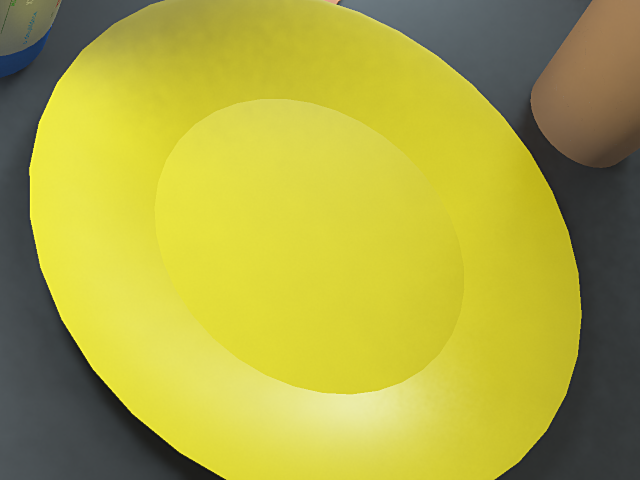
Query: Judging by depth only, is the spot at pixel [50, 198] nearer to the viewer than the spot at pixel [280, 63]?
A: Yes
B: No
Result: A
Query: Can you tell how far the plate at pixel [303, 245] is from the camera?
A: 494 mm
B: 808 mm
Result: A
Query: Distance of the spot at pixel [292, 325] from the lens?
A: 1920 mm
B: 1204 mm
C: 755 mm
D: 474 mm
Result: D
